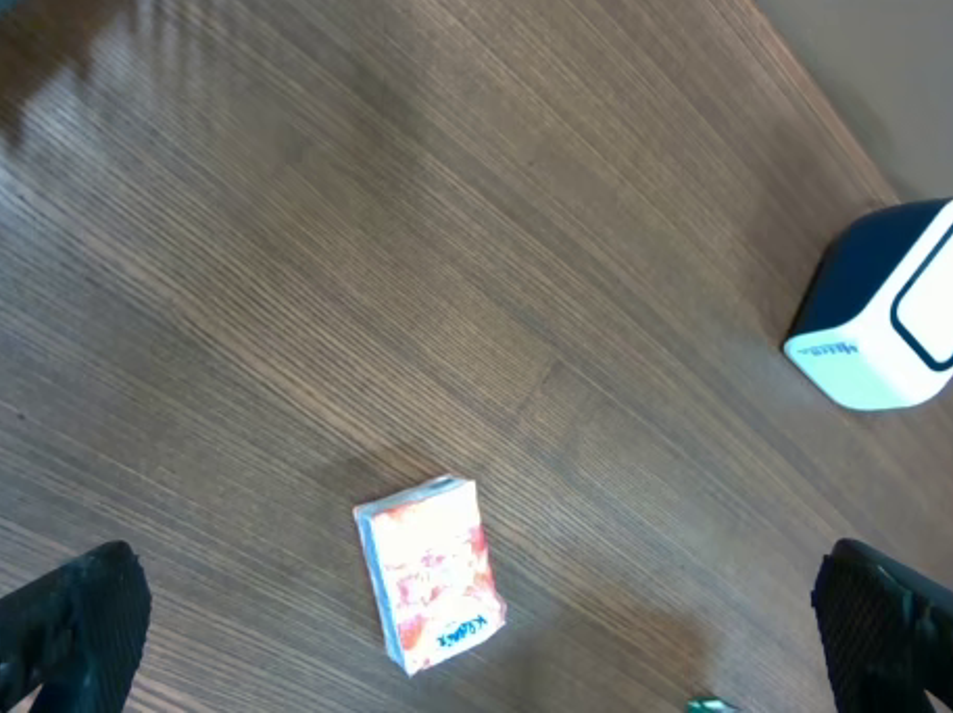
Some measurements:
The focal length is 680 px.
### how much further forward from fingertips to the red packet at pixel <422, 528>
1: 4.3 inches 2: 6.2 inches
2

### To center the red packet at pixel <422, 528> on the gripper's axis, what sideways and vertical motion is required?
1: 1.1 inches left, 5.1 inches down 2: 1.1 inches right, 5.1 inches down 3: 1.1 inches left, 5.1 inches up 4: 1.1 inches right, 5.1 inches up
1

